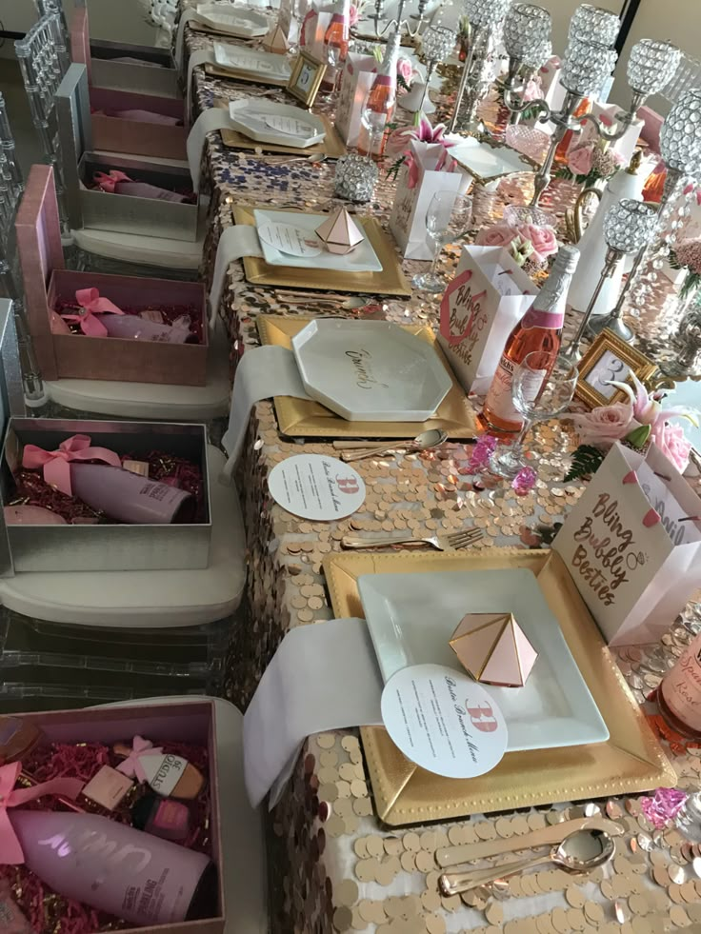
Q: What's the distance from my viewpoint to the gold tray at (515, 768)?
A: 91cm, roughly.
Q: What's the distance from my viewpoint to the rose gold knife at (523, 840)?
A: 87cm, roughly.
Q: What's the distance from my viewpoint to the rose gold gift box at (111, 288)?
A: 173cm, roughly.
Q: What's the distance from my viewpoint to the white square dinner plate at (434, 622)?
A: 100cm, roughly.
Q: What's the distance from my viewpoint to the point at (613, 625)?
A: 102cm, roughly.
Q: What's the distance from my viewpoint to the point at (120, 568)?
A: 130cm, roughly.
